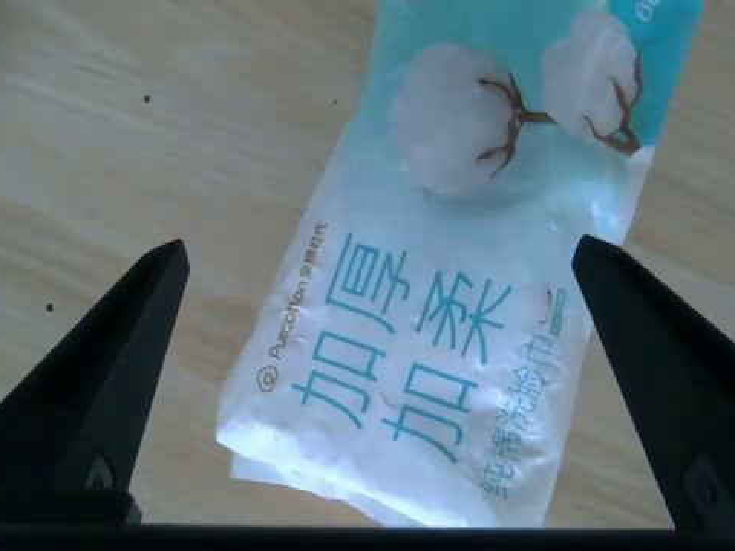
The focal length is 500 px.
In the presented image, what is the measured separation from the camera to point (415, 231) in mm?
148

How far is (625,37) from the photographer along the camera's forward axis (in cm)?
16.1

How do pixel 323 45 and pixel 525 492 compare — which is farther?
pixel 323 45

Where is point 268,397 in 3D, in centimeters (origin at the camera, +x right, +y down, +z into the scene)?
(-3.0, 3.7, 15.1)

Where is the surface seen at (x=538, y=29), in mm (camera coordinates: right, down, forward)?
(53, -76, 157)

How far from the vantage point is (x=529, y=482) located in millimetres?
148

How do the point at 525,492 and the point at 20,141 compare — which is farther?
the point at 20,141

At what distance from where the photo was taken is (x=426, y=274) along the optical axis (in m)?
0.147

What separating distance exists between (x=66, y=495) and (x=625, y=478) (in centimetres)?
19.8

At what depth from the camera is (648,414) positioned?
0.098 m

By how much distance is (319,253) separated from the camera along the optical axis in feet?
0.495

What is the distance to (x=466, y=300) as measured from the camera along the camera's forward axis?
0.146 meters

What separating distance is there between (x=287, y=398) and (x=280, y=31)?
15.1cm

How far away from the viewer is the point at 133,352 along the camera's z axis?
0.287 feet

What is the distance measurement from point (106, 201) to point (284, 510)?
0.143m

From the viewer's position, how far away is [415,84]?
153 mm

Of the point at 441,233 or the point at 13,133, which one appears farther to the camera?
the point at 13,133

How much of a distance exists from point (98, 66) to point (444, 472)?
208 millimetres

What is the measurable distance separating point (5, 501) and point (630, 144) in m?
0.175

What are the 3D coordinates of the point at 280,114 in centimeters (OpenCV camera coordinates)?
(-3.6, -6.6, 20.4)

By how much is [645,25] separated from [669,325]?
12.0 cm
